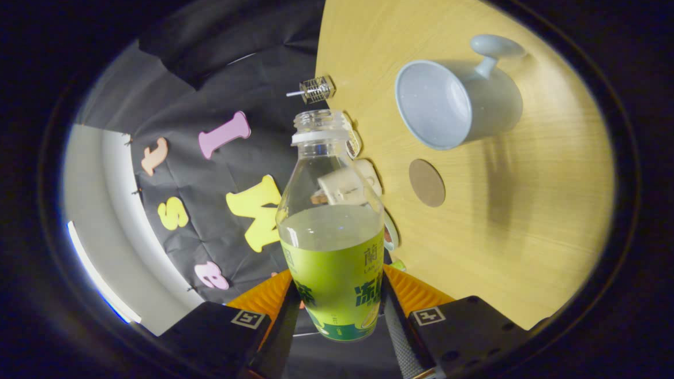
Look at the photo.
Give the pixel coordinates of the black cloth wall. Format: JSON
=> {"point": [197, 209]}
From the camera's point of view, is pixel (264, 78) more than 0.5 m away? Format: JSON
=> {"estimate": true}
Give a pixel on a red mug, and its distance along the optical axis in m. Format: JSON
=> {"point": null, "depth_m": null}
